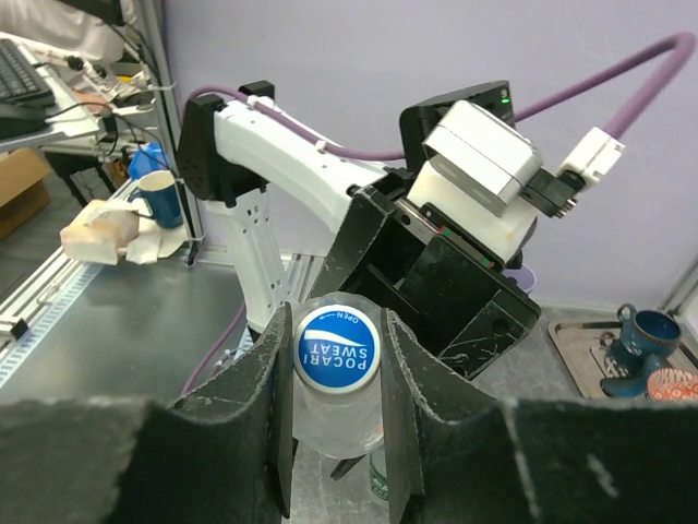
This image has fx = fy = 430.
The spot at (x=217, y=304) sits 0.814m from the camera.
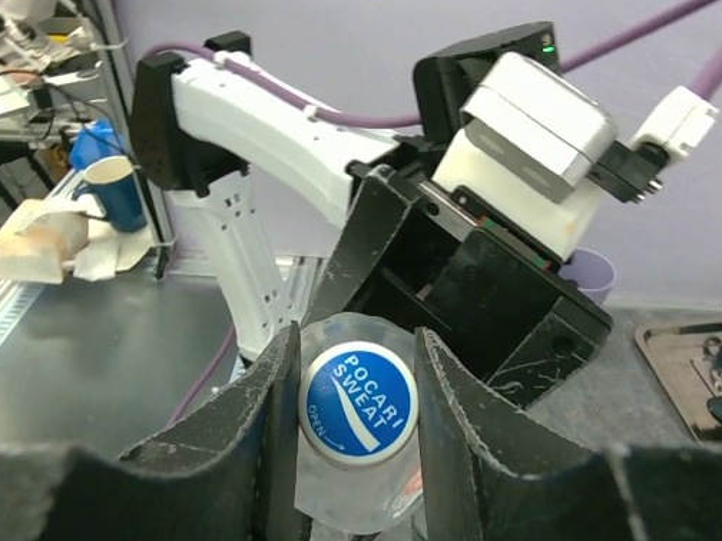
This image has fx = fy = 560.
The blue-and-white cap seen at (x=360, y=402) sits 0.115m from the camera.
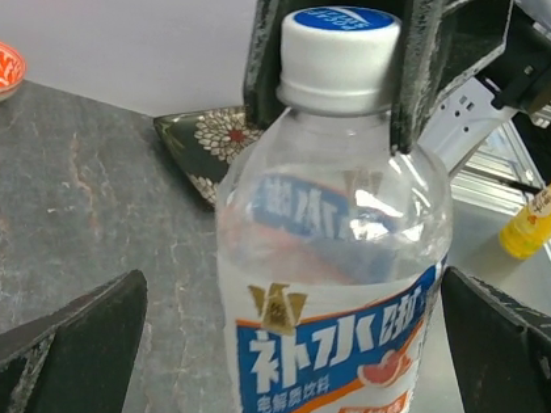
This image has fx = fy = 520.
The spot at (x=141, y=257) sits 0.635m from the camera.
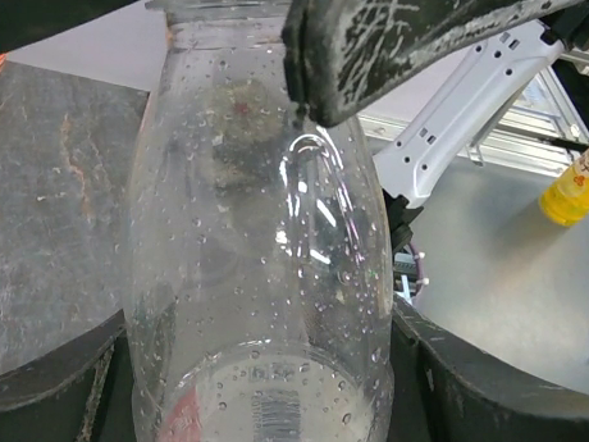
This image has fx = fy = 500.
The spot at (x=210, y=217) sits 0.081m from the camera.
